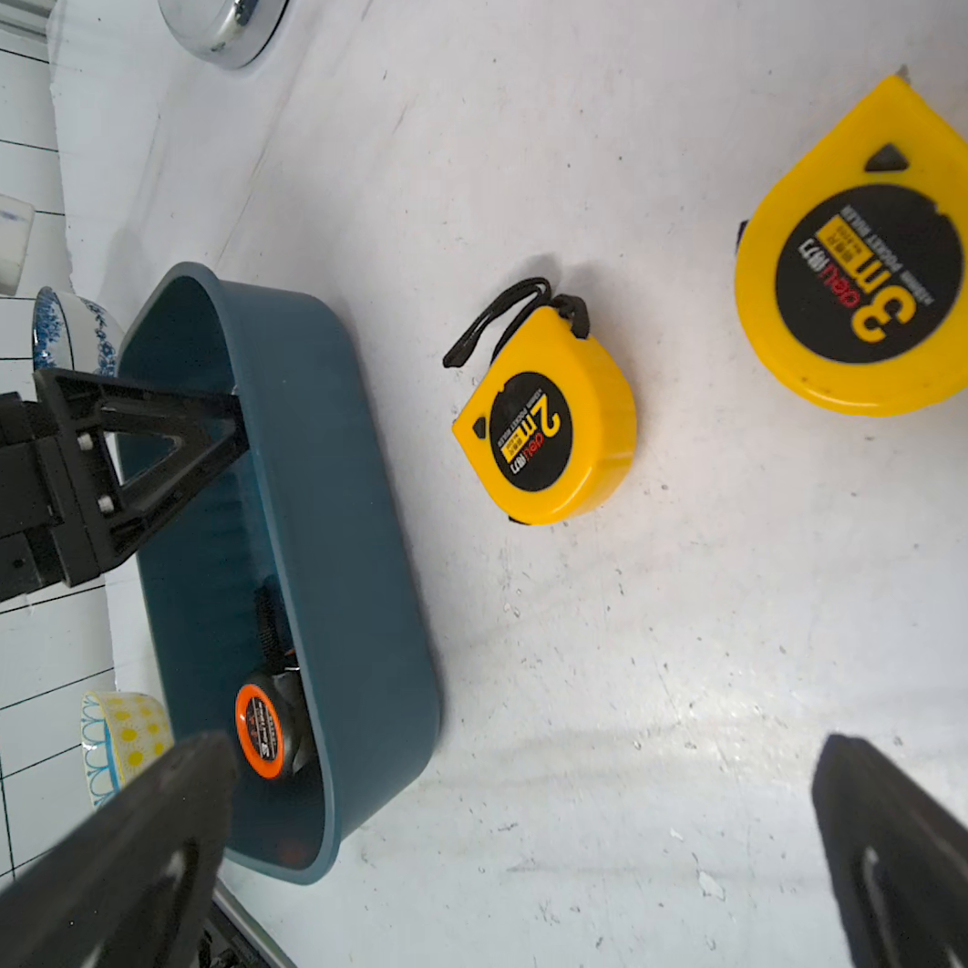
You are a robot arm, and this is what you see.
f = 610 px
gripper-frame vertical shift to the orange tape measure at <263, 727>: down by 7.1 inches
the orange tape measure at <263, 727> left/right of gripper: left
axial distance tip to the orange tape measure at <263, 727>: 5.9 inches
